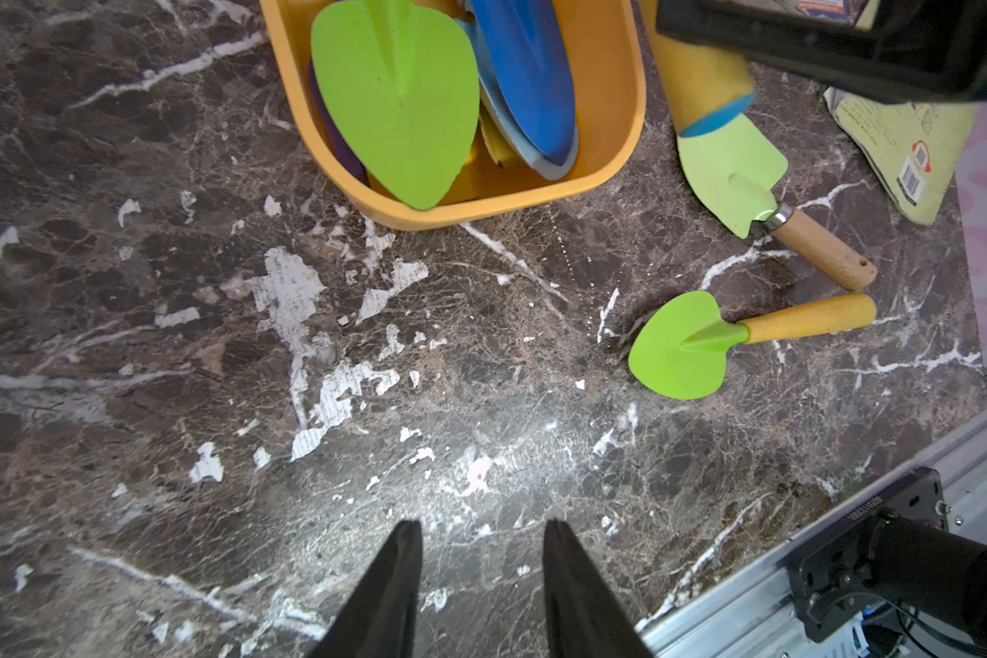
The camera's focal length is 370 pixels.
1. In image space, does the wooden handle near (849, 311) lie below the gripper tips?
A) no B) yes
A) no
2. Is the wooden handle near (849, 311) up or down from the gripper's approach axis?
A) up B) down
B) down
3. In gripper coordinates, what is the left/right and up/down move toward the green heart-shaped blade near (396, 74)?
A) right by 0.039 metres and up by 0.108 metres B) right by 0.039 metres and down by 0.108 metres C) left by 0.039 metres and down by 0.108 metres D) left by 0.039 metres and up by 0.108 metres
D) left by 0.039 metres and up by 0.108 metres
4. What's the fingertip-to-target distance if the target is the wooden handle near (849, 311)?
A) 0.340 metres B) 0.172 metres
A) 0.340 metres
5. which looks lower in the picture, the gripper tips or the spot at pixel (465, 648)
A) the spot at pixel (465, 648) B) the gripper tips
A) the spot at pixel (465, 648)
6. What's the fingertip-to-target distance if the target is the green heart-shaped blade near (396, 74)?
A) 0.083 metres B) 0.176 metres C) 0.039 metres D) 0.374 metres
B) 0.176 metres
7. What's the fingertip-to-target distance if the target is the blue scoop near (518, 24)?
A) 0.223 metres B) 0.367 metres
A) 0.223 metres
